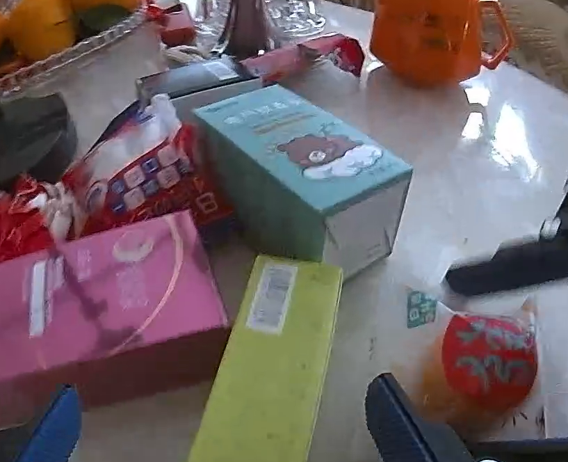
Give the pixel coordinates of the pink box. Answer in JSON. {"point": [70, 321]}
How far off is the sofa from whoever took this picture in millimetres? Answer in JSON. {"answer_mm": null}
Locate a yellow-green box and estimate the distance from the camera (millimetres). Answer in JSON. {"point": [265, 419], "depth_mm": 103}
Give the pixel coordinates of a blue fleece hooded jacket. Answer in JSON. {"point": null}
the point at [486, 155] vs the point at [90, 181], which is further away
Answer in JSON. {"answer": "point at [486, 155]"}
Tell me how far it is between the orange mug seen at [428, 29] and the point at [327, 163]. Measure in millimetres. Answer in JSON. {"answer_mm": 197}
